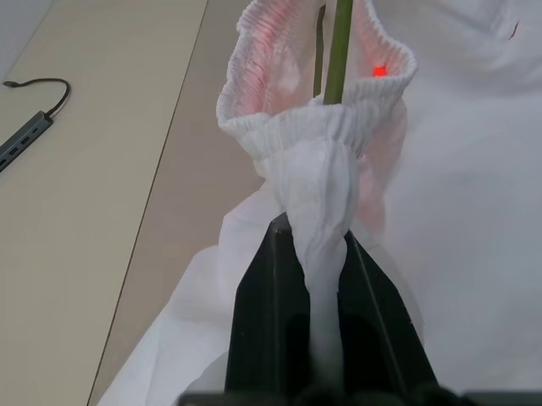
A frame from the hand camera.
Q1. does the camera sit more than 3 cm from the point at (327,313)
A. No
B. Yes
A1. B.

Q2. How far is the point at (387,38) from where the picture was taken?
A. 9.4 cm
B. 2.5 cm
C. 4.8 cm
A2. A.

Q3. If I'm looking through this camera, how far away is the point at (71,79)?
A. 10.9 cm
B. 100.2 cm
C. 47.9 cm
D. 22.9 cm
A3. C.

Q4. Quick one: how much further out is the point at (282,61) than the point at (390,86)?
A. 8.1 cm
B. 5.0 cm
C. 1.9 cm
D. 3.0 cm
A4. B.

Q5. How far does the point at (327,313) sit from the point at (390,86)?
A. 5.3 cm
B. 2.5 cm
A5. A.

Q6. Now find how far the point at (387,38) is from the point at (257,134).
A. 5.2 cm
B. 2.7 cm
A6. A.

Q7. Of the point at (257,134) and the point at (95,279), which one is farther from the camera?
A. the point at (95,279)
B. the point at (257,134)
A7. A.

Q8. Calculate the distance from the point at (282,61) to the point at (71,79).
A. 47.6 cm
B. 33.6 cm
C. 67.5 cm
D. 95.6 cm
A8. A.

